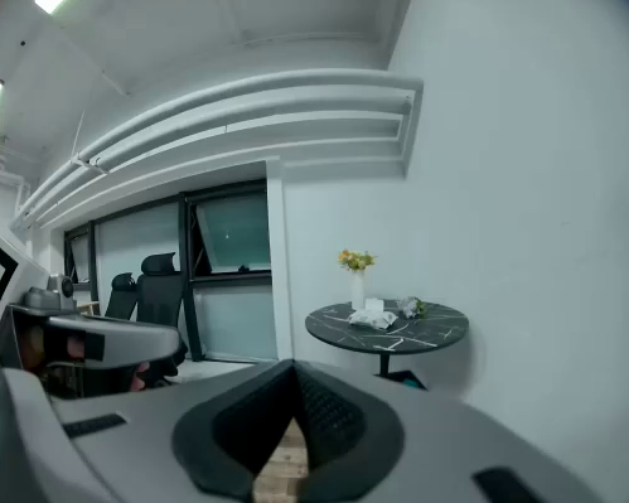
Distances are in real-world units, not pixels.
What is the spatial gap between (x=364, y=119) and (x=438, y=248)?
1.061 m

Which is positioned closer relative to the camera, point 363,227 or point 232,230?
point 363,227

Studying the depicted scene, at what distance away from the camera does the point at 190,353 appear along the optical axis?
150.6cm

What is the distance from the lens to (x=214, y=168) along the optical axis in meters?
1.357

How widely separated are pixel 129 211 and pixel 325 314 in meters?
2.433

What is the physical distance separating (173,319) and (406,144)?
210.0 centimetres

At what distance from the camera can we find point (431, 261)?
1.139 meters

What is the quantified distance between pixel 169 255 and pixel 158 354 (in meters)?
1.417

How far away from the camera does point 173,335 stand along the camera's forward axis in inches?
4.85

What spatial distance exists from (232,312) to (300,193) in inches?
48.23

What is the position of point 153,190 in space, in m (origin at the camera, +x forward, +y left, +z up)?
(1.438, 1.513, 0.617)

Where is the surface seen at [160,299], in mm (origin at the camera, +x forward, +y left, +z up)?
(1104, 1111, -327)

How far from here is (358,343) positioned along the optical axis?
619 mm

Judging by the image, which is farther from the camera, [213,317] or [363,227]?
[213,317]

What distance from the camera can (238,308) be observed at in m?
1.636

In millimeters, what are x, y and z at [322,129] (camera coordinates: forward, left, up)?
(1380, -70, 958)

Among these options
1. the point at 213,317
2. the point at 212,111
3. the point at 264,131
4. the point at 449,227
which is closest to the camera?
the point at 449,227

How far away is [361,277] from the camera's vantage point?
108.8 cm

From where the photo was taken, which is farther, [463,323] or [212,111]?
[212,111]

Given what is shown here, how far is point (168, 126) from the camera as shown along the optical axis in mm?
1049

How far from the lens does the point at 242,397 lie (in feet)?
0.192

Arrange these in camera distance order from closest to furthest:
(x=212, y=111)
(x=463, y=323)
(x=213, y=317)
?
(x=463, y=323), (x=212, y=111), (x=213, y=317)

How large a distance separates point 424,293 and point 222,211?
1.886 metres
